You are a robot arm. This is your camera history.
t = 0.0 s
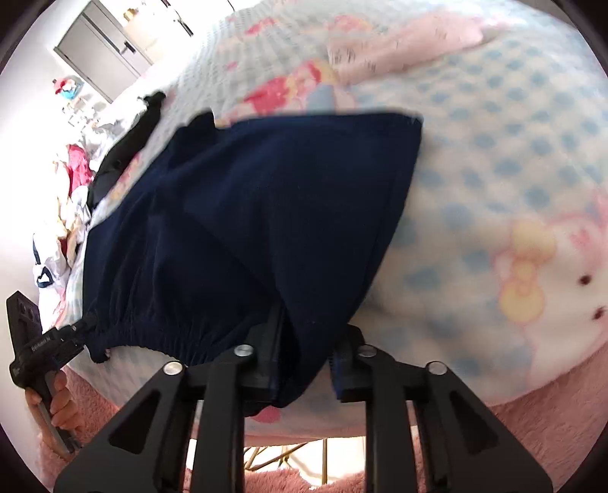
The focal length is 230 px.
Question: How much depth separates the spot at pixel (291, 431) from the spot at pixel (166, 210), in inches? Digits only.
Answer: 3.1

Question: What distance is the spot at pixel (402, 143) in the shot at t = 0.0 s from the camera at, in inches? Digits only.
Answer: 5.8

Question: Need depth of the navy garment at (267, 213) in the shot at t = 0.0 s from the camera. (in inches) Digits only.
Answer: 5.3

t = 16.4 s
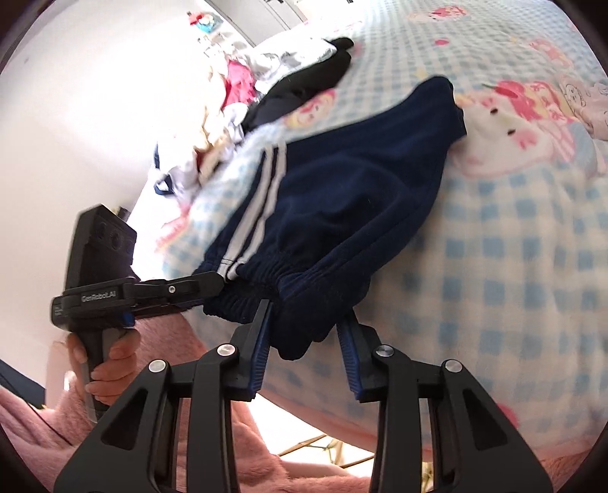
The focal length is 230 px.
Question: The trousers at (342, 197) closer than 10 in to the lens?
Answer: Yes.

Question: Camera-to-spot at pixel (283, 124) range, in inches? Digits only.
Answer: 14.9

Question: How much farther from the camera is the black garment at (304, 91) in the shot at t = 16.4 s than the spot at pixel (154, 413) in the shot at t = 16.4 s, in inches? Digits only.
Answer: 12.6

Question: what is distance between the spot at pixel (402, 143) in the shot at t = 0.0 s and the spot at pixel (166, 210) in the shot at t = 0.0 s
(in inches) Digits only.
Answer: 8.5

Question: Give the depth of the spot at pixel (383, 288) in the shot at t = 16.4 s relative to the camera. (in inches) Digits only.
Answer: 6.0

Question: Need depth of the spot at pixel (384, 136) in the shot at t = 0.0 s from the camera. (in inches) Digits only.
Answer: 6.1

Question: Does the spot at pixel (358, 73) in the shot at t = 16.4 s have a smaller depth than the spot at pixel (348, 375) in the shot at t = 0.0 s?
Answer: No.

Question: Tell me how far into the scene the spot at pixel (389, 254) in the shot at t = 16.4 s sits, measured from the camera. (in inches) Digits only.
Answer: 4.9

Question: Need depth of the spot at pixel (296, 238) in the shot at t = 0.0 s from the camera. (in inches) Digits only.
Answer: 4.7

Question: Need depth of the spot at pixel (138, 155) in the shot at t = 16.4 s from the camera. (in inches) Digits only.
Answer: 55.8

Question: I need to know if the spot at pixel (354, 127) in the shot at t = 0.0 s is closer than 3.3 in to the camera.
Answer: No.

